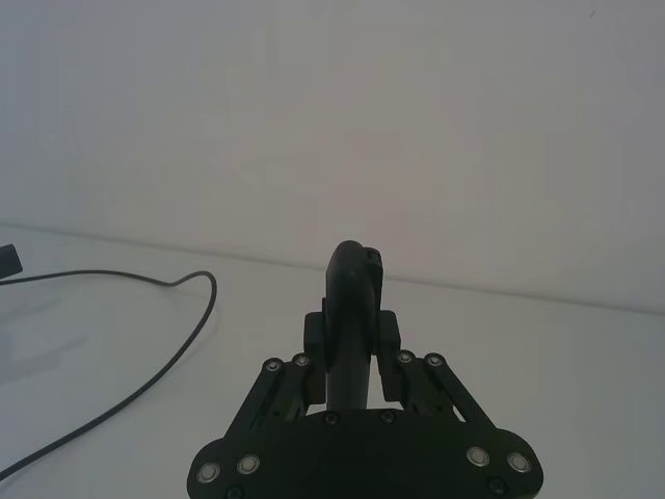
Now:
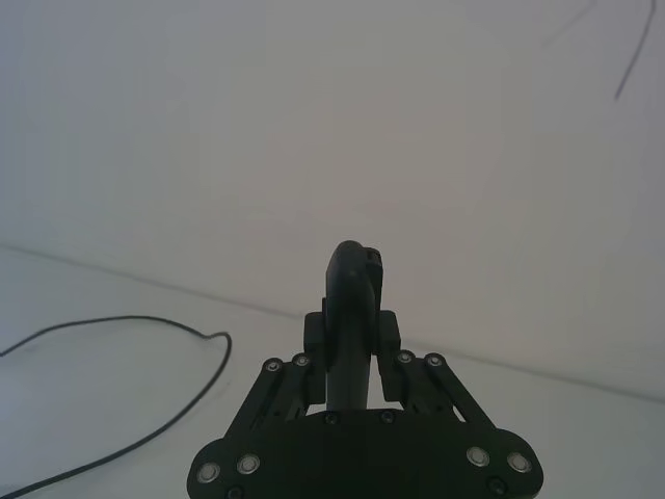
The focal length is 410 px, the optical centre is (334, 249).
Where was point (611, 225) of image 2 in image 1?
[600, 130]
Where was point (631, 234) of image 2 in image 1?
[620, 139]
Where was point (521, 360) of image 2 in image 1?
[506, 286]
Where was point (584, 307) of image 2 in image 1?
[570, 223]
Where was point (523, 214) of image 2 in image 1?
[508, 126]
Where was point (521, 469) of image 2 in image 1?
on the gripper
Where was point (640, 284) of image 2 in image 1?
[627, 193]
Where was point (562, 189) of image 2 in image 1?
[550, 94]
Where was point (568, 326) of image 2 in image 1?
[554, 246]
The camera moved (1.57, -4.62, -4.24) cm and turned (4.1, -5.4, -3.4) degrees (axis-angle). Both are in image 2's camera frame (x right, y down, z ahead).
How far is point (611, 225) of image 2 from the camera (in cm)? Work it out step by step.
Same point in image 1: (600, 130)
Lens distortion: small
Corrected for the turn = (600, 130) rotated by (-4.1, 5.4, 3.4) degrees = (660, 172)
Disparity in y = 172 - 225 = -53 px
Pixels from centre = 172 - 249 = -77 px
Depth = (focal length * move down - pixels from centre * move ahead) / disparity = (410 * (-4.62) - (-77) * (-4.24)) / (-53) = (-1894.2 - 326.48) / (-53) = -2220.68 / (-53) = 41.9 cm
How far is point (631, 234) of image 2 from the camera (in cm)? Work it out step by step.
Same point in image 1: (620, 139)
Lens distortion: small
Corrected for the turn = (620, 139) rotated by (-4.1, 5.4, 3.4) degrees = (682, 182)
Disparity in y = 182 - 234 = -52 px
Pixels from centre = 182 - 249 = -67 px
Depth = (focal length * move down - pixels from centre * move ahead) / disparity = (410 * (-4.62) - (-67) * (-4.24)) / (-52) = (-1894.2 - 284.08) / (-52) = -2178.28 / (-52) = 41.9 cm
